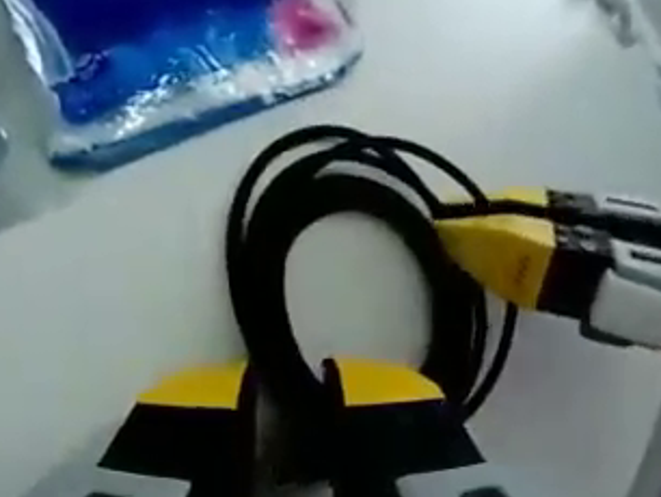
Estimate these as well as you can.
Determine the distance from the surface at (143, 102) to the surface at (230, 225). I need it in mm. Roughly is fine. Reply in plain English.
The straight-line distance between the surface at (143, 102) and the surface at (230, 225) is 47 millimetres.
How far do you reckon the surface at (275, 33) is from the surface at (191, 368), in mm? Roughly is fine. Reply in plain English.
A straight line from the surface at (275, 33) to the surface at (191, 368) would be 126 millimetres long.
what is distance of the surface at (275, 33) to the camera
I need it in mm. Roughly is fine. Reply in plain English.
The distance from the camera to the surface at (275, 33) is 163 millimetres.
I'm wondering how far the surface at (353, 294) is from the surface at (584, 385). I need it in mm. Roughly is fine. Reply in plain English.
The straight-line distance between the surface at (584, 385) and the surface at (353, 294) is 171 millimetres.
